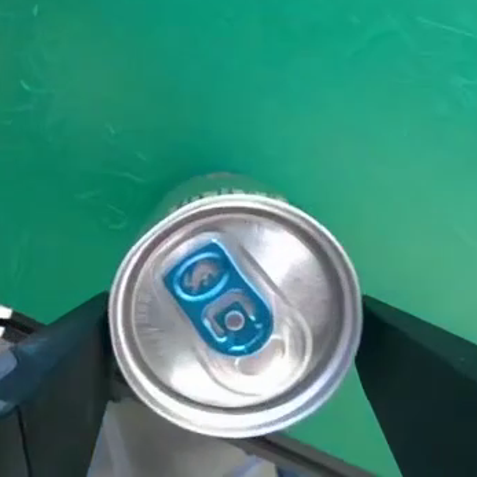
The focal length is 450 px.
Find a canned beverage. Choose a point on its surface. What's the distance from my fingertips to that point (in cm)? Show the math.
Where the fingertips would meet: at (235, 311), depth ≈ 11.0 cm
Canned beverage: at (237, 293), depth ≈ 8.9 cm
Forward = object depth - fingertip depth = 8.9 - 11.0 = -2.1 cm
Right of the fingertips ≈ -0.1 cm
Down from the fingertips ≈ -0.7 cm
Straight-line distance = √(forward² + right² + down²) = √((-2.1)² + (-0.1)² + (-0.7)²) = 2.2 cm
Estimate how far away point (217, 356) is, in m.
0.092
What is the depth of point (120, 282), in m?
0.089
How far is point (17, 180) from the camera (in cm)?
22.6
